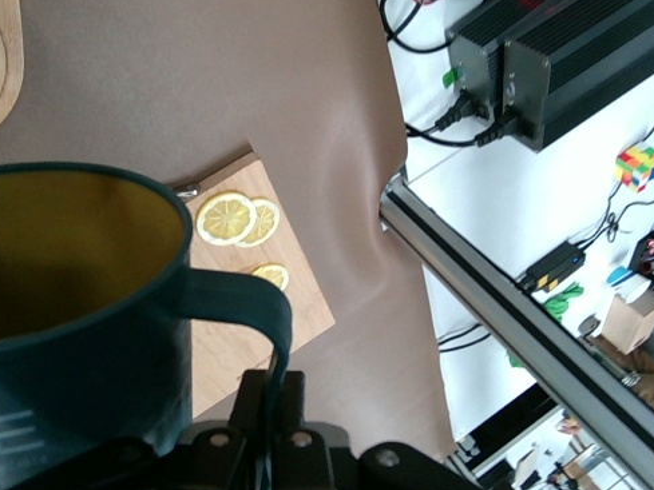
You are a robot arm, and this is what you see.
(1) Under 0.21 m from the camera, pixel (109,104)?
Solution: No.
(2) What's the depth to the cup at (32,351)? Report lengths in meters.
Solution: 0.091 m.
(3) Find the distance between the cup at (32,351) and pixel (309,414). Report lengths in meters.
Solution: 0.864 m.
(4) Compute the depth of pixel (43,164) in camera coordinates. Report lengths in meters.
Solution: 0.150 m.
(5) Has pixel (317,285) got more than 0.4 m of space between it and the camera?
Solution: Yes.
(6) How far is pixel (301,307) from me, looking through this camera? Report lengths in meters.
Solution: 0.658 m.
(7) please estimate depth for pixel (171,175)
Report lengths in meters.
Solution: 0.449 m.
